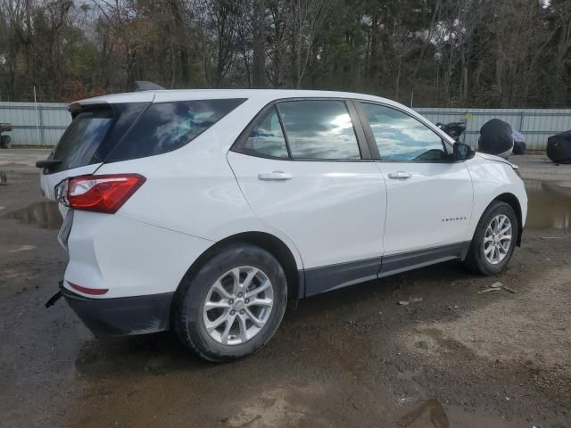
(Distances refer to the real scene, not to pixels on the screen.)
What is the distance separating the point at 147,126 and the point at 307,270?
4.76ft

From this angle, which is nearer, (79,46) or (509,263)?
(509,263)

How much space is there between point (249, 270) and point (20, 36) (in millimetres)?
30292

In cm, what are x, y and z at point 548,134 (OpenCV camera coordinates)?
(1226, -373, 2330)

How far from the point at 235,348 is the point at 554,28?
114ft

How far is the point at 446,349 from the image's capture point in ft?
11.5

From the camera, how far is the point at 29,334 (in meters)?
3.76

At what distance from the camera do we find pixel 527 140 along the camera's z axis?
76.6ft

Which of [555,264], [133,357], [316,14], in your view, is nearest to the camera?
[133,357]

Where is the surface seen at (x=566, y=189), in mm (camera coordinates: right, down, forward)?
(6239, -544, 11062)

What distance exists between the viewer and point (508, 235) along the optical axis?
506 centimetres

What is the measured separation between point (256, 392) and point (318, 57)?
26.9m

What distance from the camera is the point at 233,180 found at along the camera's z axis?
3.13 meters

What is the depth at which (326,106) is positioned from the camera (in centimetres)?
379

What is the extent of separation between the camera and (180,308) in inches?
120

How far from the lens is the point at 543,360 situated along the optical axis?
11.0 feet

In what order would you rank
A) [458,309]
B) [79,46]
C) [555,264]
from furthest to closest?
[79,46]
[555,264]
[458,309]

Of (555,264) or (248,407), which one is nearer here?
(248,407)

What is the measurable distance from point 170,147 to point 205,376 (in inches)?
57.2

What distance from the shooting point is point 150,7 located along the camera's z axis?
88.0ft

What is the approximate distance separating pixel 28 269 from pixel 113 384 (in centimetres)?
272

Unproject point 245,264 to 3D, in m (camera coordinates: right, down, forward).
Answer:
(-0.26, 0.32, 3.22)

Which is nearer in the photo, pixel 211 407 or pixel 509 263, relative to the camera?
pixel 211 407
